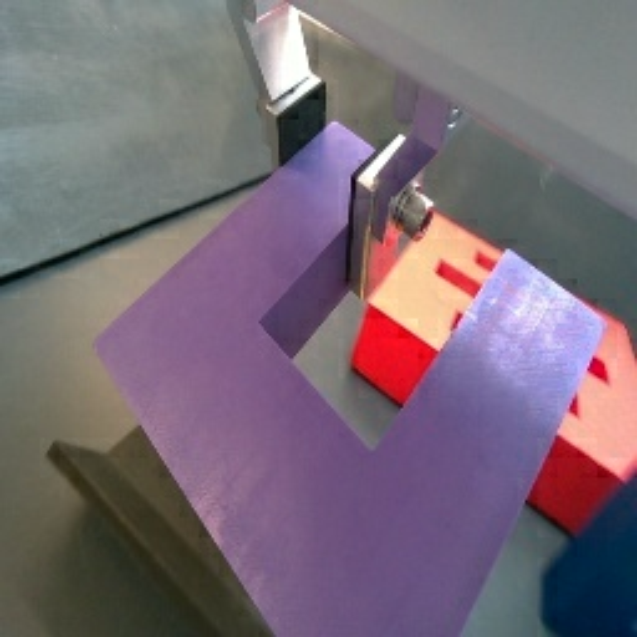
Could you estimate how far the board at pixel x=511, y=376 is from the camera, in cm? Depth: 9.4 cm.
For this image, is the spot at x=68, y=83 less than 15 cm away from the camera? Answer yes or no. No.
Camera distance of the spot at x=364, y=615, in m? Its depth is about 0.076 m.
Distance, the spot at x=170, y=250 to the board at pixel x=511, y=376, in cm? Looks like 34.0 cm.
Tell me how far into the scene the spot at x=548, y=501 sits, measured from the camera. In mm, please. Estimated at 284 mm.
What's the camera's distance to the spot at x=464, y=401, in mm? The depth is 93 mm.
